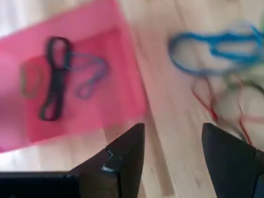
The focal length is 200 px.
Input: Moving forward 45cm along where it's aimed, does the hand stay short of the bin at pixel (2, 128)?
Output: no
Input: If I wanted my jaws lined up with the bin at pixel (2, 128), how far would I slide sideways? Answer in a sentence.
Output: Centering the tool tip on the bin at pixel (2, 128) calls for a sideways translation of 27.2cm left.
